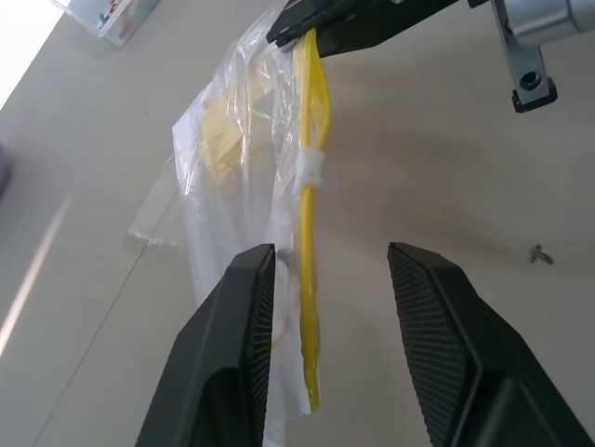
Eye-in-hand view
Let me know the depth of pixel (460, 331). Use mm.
64 millimetres

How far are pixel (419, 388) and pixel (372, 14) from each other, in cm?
11.7 centimetres

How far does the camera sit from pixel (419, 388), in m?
0.081 metres

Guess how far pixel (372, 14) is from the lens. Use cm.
12.3 centimetres

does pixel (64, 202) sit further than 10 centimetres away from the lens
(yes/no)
yes

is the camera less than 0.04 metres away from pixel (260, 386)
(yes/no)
no

